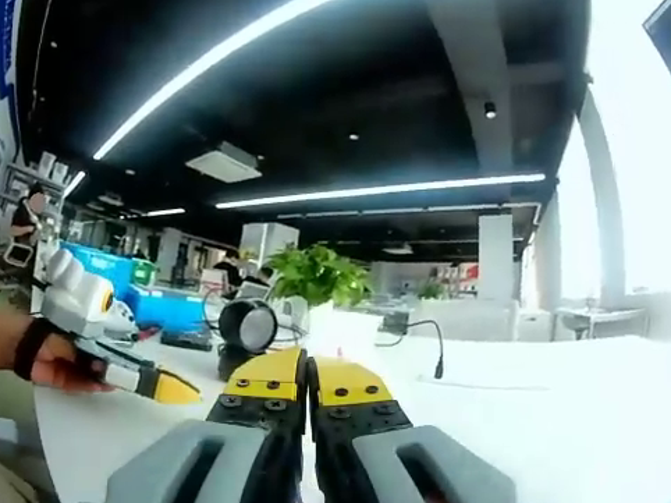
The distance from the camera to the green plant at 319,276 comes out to 943 millimeters.
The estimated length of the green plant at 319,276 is 303 millimeters.
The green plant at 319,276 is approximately 199 millimeters in width.
